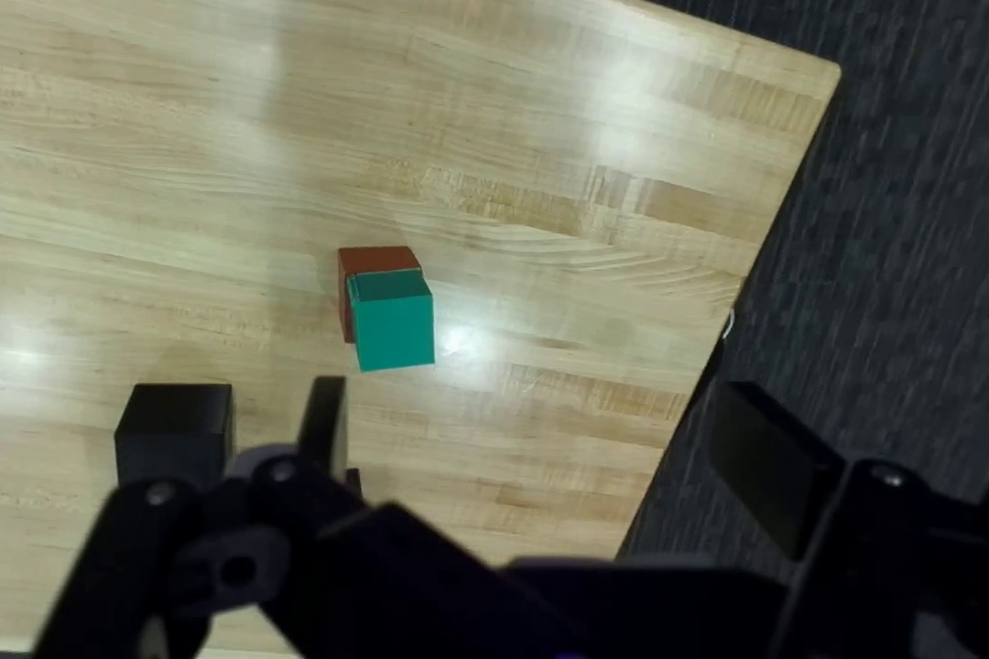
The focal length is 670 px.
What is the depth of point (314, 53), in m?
0.406
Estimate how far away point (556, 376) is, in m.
0.520
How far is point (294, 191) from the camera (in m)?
0.435
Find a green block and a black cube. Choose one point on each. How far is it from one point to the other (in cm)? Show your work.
Green block: pixel (389, 294), depth: about 38.4 cm
Black cube: pixel (173, 433), depth: about 42.2 cm
Gap in the image plane: about 16.1 cm
Depth gap = 42.2 - 38.4 = 3.8 cm
Total distance = sqrt(gap in the image plane^2 + depth gap^2) = sqrt(16.1^2 + 3.8^2) = 16.5 cm
